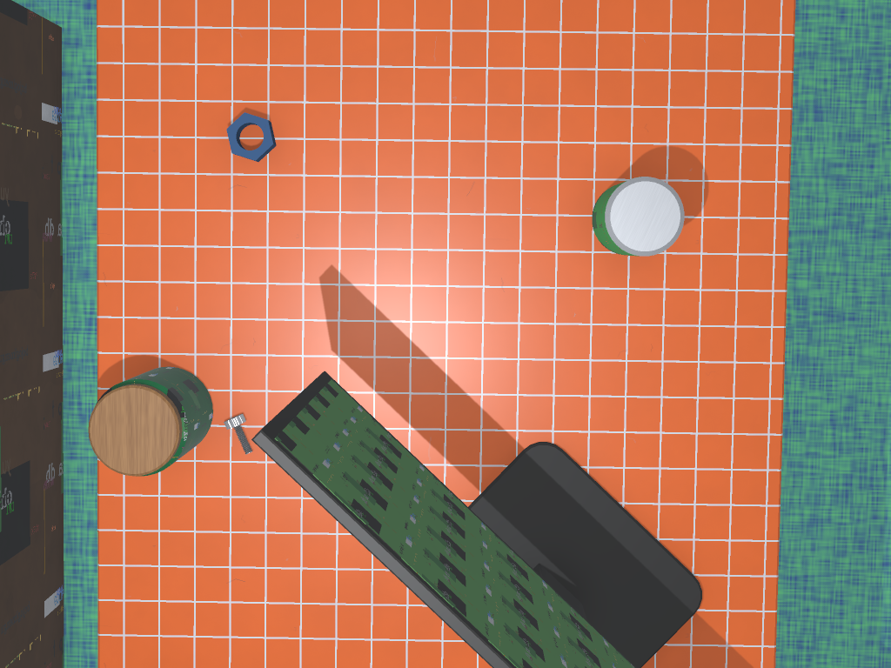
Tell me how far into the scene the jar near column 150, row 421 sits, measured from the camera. ~1.13 metres
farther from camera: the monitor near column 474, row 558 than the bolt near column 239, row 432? no
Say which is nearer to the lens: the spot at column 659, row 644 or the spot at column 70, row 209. the spot at column 659, row 644
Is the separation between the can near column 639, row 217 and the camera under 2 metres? yes
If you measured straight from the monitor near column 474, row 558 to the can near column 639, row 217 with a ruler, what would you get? ~0.34 metres
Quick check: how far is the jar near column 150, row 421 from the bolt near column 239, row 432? ~0.14 metres
